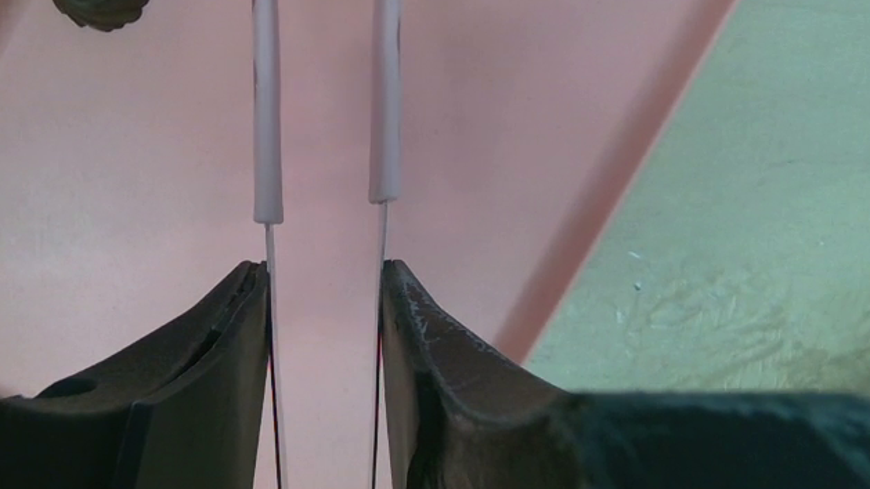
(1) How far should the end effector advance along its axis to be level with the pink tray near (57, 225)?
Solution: about 4.2 centimeters
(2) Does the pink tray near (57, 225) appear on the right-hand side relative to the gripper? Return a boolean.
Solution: false
